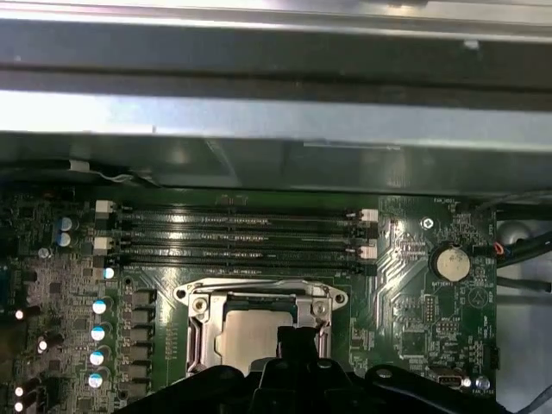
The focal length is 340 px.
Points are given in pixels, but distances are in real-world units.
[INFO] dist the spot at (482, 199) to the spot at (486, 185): 1.6 inches
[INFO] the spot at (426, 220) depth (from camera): 8.1 inches
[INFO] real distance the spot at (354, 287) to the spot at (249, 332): 2.6 inches
